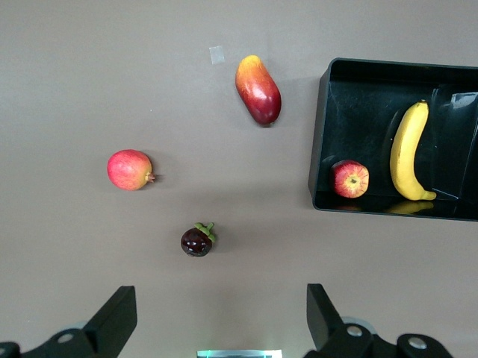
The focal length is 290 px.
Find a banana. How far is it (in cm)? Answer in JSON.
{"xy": [414, 121], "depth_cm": 51.0}
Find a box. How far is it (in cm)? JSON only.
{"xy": [366, 96], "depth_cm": 53.6}
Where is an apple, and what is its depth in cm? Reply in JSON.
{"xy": [349, 174], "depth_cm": 50.6}
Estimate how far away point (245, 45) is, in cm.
52.3
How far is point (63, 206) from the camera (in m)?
0.607
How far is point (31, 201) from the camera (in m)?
0.606
